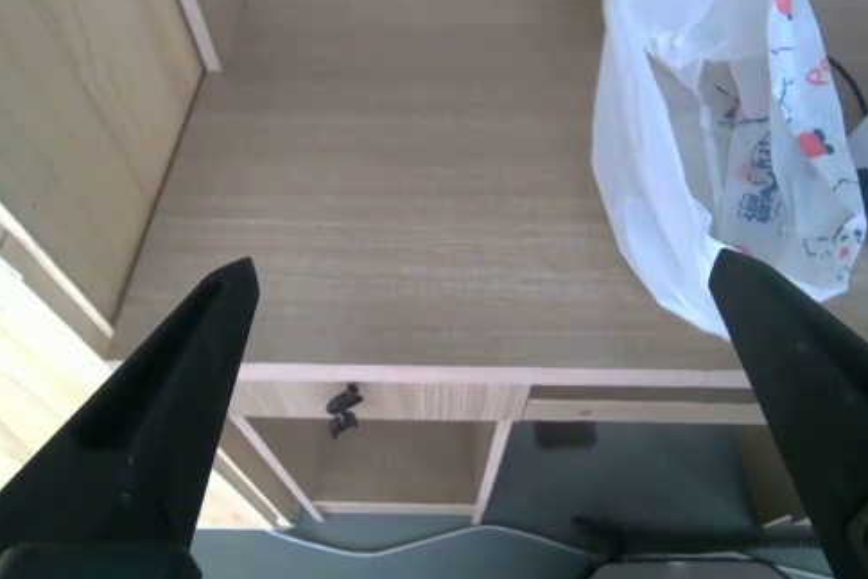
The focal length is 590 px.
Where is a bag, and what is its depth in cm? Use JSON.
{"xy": [714, 165], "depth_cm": 52.0}
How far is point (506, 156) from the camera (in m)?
0.529
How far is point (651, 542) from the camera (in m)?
1.015
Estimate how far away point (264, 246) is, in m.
0.471
